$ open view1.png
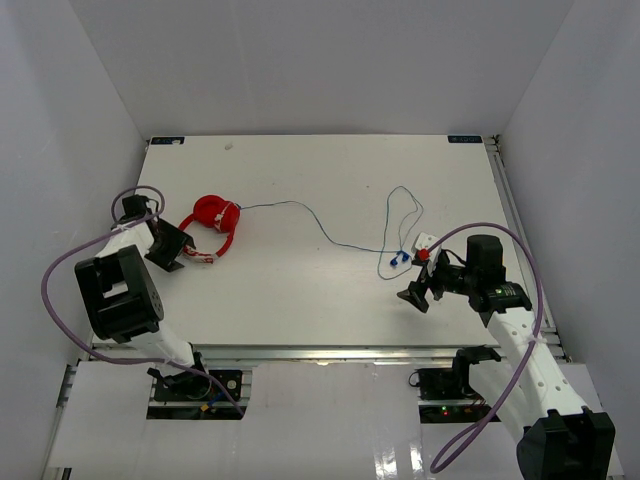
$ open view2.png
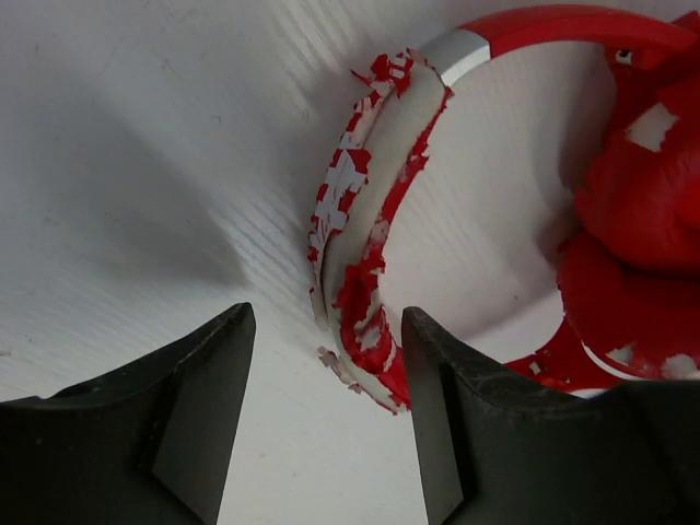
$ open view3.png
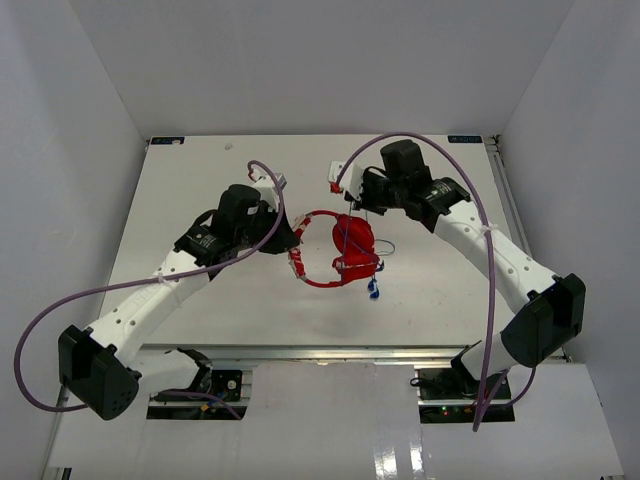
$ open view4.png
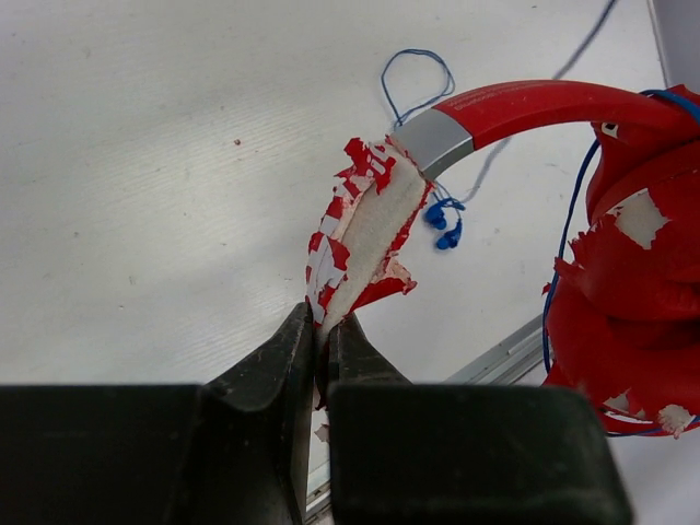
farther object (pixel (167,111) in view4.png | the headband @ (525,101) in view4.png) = Pixel (167,111) in view4.png
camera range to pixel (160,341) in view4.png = 302 mm
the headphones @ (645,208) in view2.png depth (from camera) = 147 mm
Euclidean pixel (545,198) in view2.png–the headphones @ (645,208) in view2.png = 41 mm
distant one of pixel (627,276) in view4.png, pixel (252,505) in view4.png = Pixel (627,276) in view4.png
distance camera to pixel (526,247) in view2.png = 198 mm
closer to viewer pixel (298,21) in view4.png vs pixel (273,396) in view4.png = Pixel (273,396) in view4.png
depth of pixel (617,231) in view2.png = 159 mm
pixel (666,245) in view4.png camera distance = 126 mm
